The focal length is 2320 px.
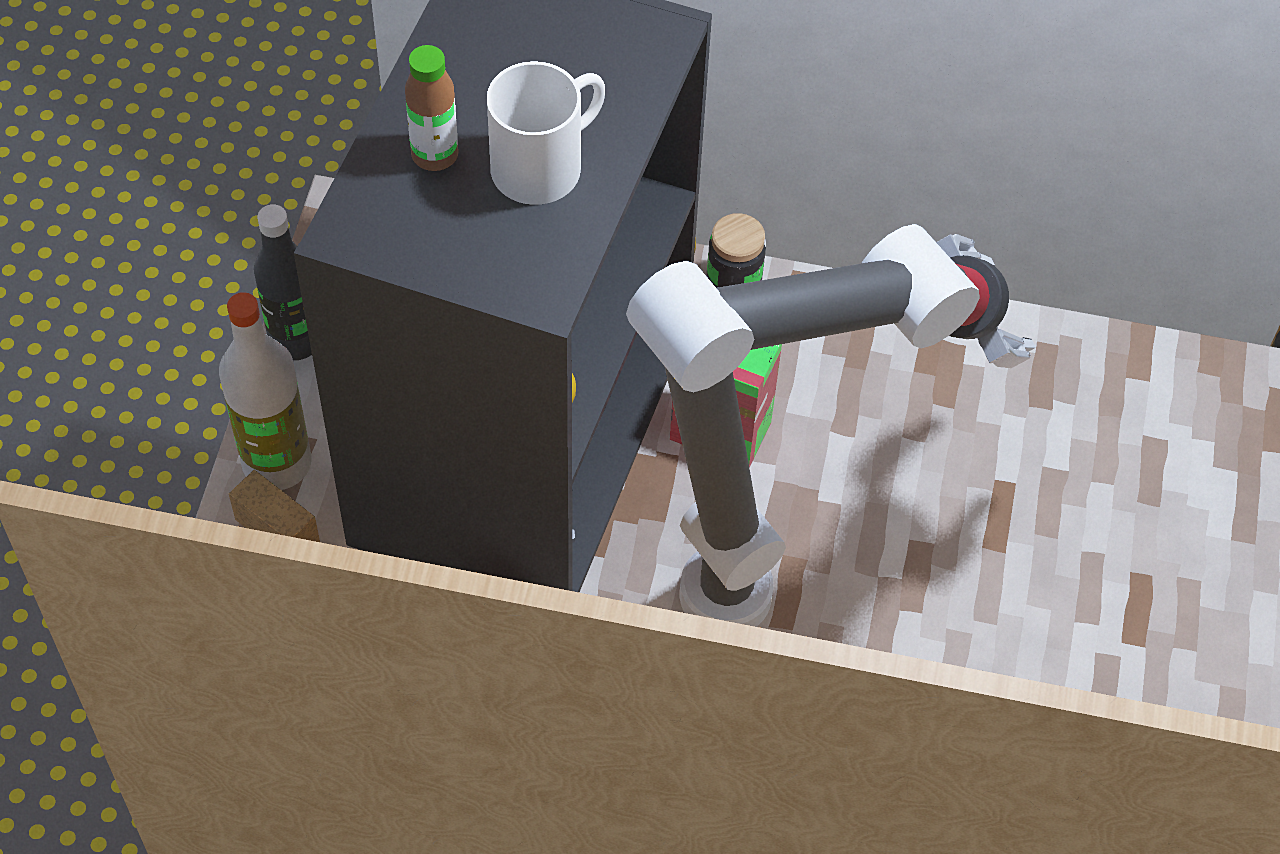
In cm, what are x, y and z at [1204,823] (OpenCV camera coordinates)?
(47.5, 33.4, 195.4)

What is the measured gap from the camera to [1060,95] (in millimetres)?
2783

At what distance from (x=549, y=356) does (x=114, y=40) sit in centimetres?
224.2

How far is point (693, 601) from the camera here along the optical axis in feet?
7.91

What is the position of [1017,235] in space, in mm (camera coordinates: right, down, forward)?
(493, -250, 3029)

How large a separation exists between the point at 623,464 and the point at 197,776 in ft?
1.83

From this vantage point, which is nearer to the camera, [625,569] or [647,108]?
[647,108]

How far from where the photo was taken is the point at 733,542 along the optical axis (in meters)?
2.28

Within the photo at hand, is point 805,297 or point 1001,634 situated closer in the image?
point 805,297

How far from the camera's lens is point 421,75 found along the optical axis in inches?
77.26

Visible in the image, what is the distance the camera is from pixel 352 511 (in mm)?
2401

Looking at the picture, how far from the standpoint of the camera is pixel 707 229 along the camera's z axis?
3.16 meters

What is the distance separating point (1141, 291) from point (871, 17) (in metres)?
0.60

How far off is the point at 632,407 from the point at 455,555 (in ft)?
0.94

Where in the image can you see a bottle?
(263, 399)

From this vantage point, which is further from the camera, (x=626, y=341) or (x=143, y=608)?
(x=626, y=341)

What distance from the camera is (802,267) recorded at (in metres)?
2.67

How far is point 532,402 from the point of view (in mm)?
2086
